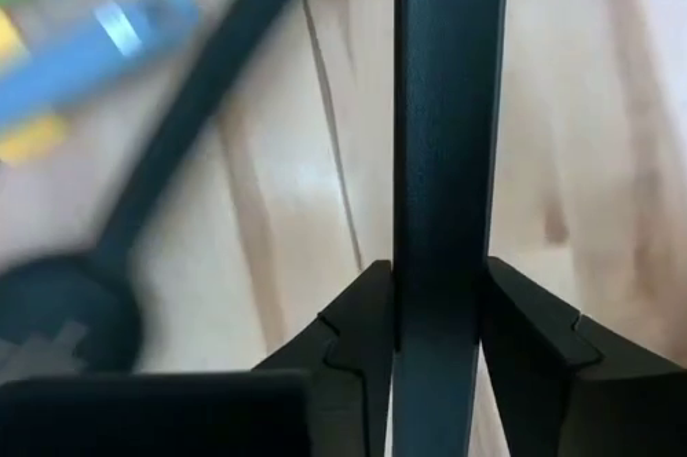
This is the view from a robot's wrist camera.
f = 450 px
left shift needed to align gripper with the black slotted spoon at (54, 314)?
Yep
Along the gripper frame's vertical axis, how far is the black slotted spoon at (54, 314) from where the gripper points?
Down 4.7 cm
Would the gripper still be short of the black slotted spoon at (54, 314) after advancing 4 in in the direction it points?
Nope
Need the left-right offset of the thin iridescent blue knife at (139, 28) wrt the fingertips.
Left 10.9 cm
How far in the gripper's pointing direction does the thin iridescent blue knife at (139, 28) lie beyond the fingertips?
8.3 cm
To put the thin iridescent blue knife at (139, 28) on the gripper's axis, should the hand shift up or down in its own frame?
Up
